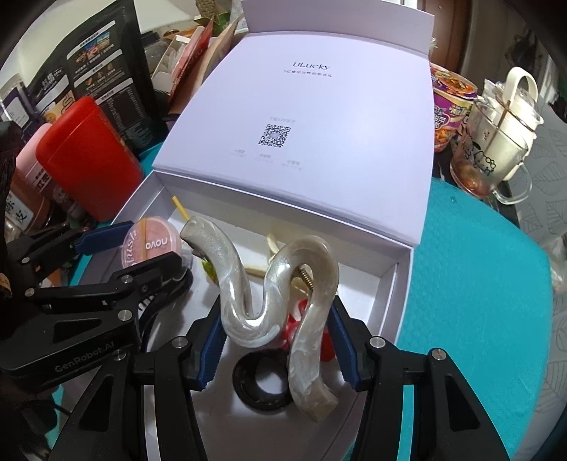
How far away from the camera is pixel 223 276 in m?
0.099

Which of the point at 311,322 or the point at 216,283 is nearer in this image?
the point at 311,322

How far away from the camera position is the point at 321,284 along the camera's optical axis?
93mm

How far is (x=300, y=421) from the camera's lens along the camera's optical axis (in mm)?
116

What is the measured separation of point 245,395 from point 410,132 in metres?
0.207

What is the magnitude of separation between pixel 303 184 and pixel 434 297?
14.2 cm

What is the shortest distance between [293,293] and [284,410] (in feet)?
0.290

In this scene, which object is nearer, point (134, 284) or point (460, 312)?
point (134, 284)

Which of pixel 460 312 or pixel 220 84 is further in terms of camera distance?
pixel 220 84

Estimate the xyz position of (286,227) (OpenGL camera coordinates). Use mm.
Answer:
(5, 10, -158)

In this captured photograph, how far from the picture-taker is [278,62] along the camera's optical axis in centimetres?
15.7

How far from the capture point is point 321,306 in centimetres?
9.4

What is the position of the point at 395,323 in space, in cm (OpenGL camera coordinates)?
(6.2, -4.4, -9.9)

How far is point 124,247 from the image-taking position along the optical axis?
0.463 feet

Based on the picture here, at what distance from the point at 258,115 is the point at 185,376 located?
17.0 cm

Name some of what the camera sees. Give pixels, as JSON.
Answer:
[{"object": "black ring", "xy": [262, 383]}]

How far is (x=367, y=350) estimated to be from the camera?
7.3 cm

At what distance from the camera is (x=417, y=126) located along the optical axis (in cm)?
11.8
